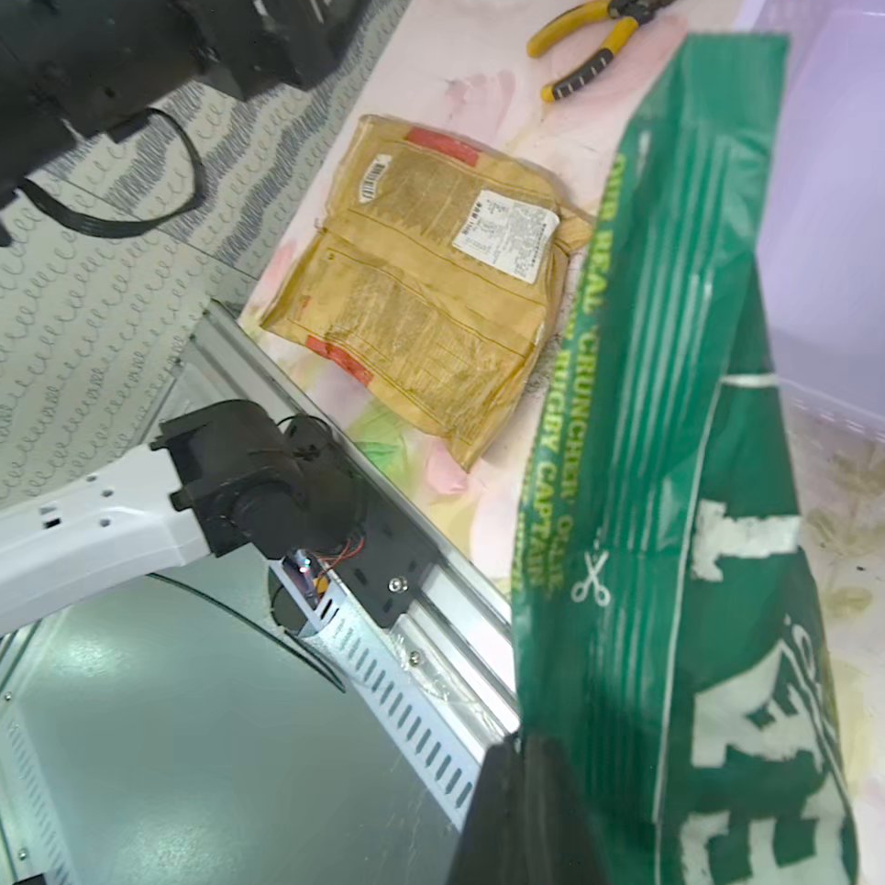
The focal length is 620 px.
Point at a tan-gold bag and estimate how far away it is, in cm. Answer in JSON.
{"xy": [425, 283], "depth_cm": 48.3}
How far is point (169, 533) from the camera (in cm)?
36.2
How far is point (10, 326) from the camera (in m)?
0.550
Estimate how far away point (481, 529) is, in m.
0.446
